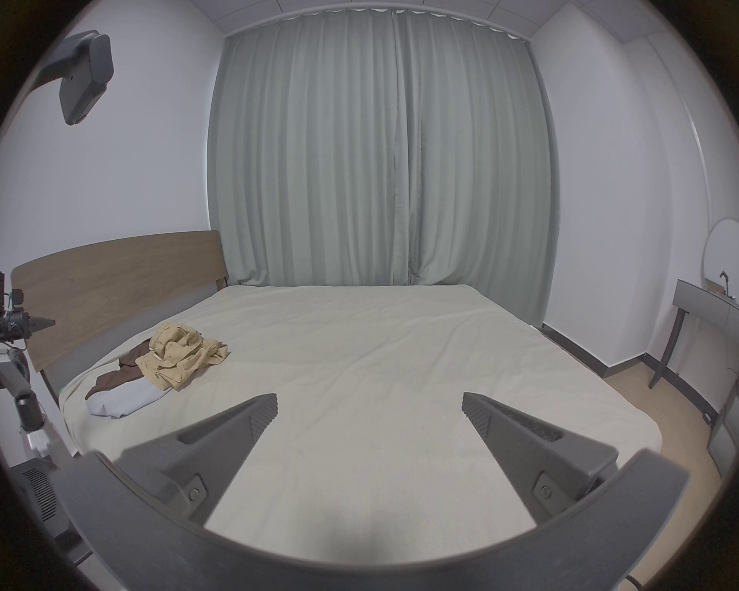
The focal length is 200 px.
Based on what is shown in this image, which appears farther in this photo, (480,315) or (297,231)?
(297,231)

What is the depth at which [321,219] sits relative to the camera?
1348 mm

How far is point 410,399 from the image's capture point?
436 millimetres

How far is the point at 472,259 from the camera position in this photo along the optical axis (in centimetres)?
138.1

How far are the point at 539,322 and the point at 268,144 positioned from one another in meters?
2.639

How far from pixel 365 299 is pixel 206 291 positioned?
118.0cm

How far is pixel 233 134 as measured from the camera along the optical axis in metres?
1.089

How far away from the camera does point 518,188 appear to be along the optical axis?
1.171m

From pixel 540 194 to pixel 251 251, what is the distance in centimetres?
230.3

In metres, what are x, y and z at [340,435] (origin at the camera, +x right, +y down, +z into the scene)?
(-0.057, 0.281, 0.351)

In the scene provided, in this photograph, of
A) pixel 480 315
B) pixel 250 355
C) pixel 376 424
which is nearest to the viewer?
pixel 376 424

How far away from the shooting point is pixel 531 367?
1.628 feet

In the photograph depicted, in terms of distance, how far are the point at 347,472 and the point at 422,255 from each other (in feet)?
4.461

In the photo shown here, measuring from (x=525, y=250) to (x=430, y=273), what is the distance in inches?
31.52

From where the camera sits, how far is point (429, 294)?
4.051 feet

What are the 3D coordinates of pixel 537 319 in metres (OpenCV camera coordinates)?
(1.492, 0.207, 1.436)

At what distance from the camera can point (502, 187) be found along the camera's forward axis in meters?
1.194

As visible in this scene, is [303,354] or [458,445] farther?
[303,354]

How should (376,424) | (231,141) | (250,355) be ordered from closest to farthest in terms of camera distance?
(376,424)
(250,355)
(231,141)

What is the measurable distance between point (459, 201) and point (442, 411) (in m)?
1.328

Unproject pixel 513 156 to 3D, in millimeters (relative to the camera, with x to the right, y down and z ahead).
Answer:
(1073, -1036, 1087)

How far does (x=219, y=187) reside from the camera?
1.196 metres

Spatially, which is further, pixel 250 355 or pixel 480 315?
pixel 480 315
